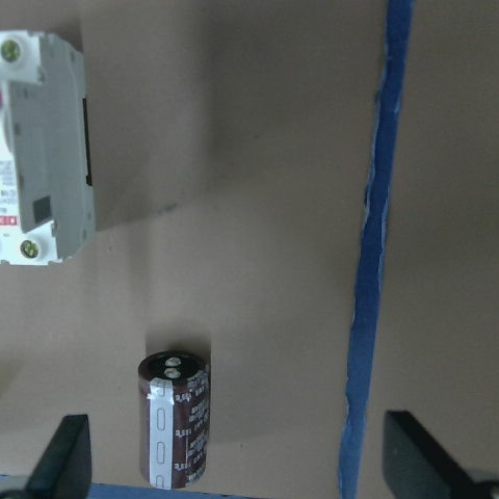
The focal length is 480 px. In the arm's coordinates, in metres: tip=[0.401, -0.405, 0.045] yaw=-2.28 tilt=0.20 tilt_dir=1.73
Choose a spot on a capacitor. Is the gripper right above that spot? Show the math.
Capacitor: at (175, 378)
Where the gripper would land: (239, 346)
Offset right in the picture ≈ -0.025 m
Offset up in the picture ≈ -0.004 m
Picture right, in the arm's axes = (cos(yaw), sin(yaw)) = (cos(-2.28), sin(-2.28)) = (-0.651, -0.759)
Picture up, in the arm's axes = (-sin(yaw), cos(yaw)) = (0.759, -0.651)
Move = offset right × picture right + offset up × picture up = -0.025 × (-0.651, -0.759) + (-0.004) × (0.759, -0.651) = (0.013, 0.022) m
New position = tip + move = (0.401, -0.405) + (0.013, 0.022) = (0.414, -0.383) m
Length of the move = √(0.013² + 0.022²) = 0.026 m
Lined up (within 0.02 m)? 0.026 ≥ 0.02, so no
